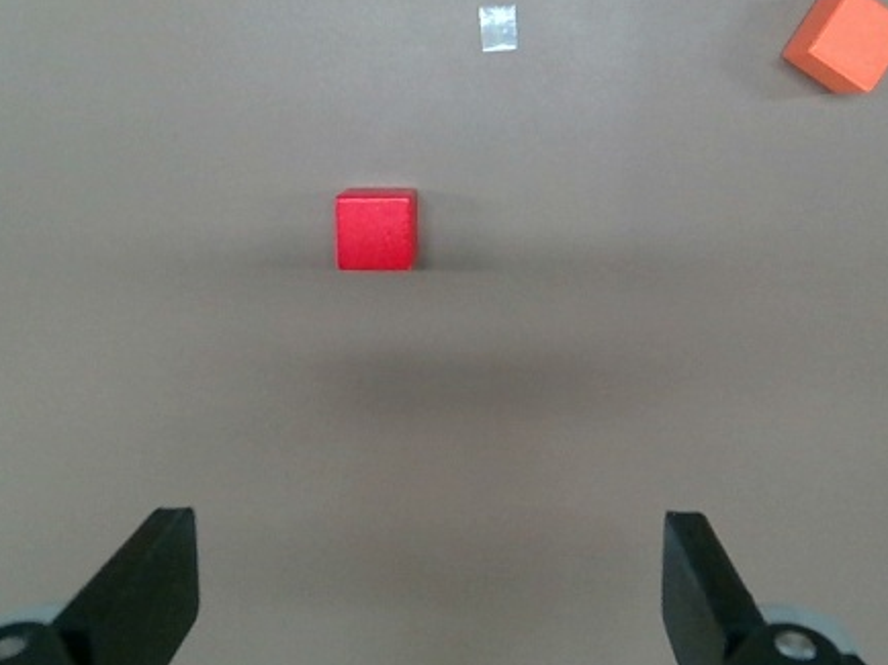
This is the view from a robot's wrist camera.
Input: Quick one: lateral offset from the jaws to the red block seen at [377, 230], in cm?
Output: Left 5.9 centimeters.
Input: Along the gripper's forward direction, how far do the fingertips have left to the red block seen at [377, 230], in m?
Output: Approx. 0.355 meters.
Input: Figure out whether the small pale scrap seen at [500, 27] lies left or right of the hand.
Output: Right.
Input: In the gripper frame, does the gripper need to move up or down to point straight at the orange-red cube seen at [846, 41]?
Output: Up.
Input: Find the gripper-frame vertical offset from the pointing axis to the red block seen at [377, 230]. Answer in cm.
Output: Up 3.1 centimeters.
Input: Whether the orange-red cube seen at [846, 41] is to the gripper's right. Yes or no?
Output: Yes.
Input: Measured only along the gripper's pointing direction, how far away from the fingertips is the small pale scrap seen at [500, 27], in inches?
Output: Approx. 15.5 inches.
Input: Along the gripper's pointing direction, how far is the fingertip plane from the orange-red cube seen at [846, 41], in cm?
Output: Approx. 34.8 centimeters.
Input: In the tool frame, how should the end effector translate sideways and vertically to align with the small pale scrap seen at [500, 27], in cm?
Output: Right 2.1 centimeters, then up 16.6 centimeters.
